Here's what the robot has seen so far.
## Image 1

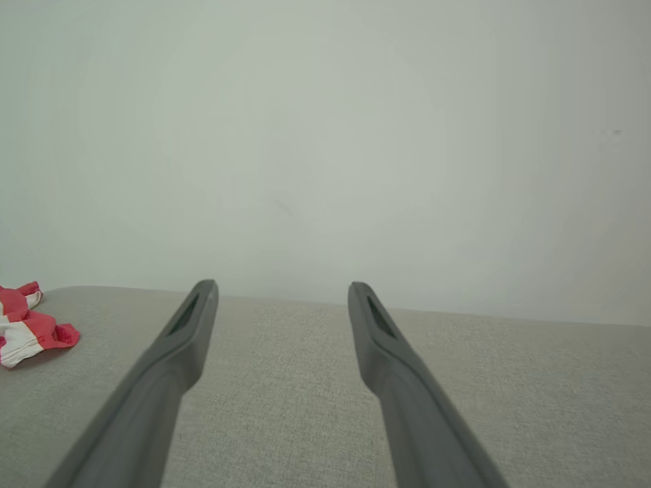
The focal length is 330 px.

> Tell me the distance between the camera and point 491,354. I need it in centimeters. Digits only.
33.3
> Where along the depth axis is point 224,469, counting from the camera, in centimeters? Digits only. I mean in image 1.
21.0
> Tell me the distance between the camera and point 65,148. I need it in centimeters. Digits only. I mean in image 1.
72.0
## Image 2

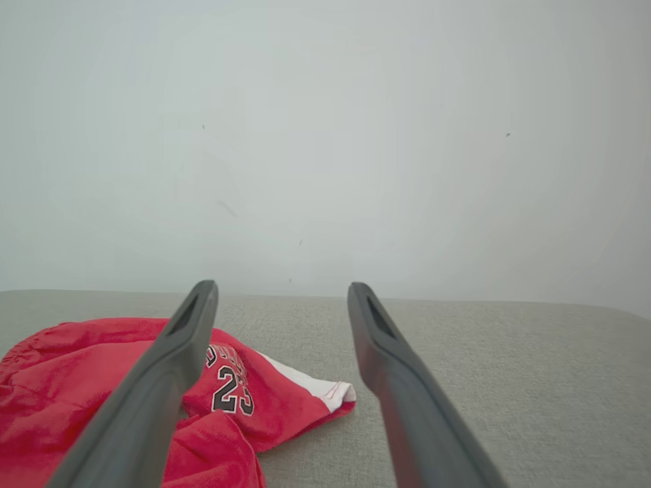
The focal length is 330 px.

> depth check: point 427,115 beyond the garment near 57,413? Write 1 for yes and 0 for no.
1
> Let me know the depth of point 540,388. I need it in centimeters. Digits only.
29.6
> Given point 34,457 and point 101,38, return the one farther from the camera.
point 101,38
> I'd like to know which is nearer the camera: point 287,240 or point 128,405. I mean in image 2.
point 128,405
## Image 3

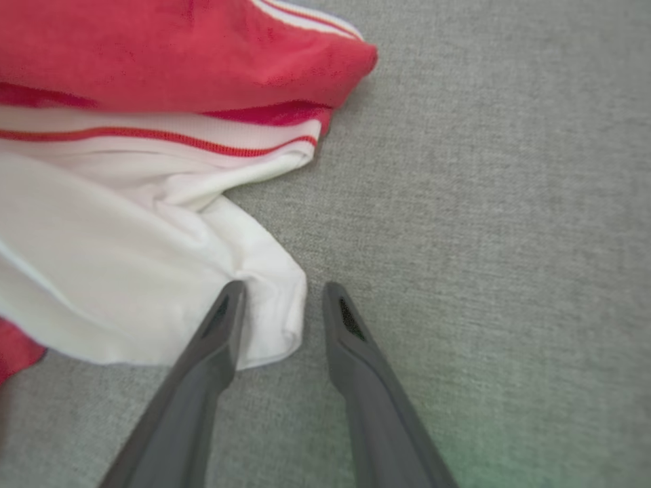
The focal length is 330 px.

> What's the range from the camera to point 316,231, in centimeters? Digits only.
10.5
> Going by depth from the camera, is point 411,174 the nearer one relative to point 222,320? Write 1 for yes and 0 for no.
0
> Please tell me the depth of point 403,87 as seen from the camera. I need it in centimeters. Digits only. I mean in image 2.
59.7
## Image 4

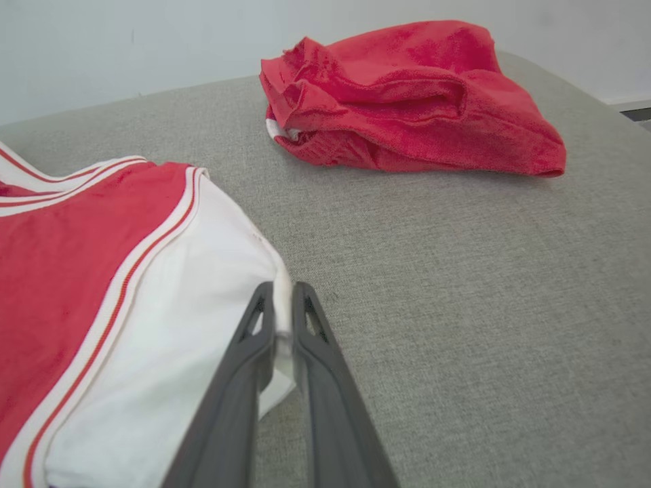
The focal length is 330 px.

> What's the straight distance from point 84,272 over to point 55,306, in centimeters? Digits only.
1.9
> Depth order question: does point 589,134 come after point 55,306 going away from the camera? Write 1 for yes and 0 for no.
1
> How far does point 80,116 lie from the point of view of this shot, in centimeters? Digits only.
29.8
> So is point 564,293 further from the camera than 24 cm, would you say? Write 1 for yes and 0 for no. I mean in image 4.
0
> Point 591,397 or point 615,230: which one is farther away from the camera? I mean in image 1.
point 615,230
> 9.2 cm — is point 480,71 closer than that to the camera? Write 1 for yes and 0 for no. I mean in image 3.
0
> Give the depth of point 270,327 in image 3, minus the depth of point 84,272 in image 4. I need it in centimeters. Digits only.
-4.5
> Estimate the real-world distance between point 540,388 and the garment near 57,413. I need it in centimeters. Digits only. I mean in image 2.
37.4
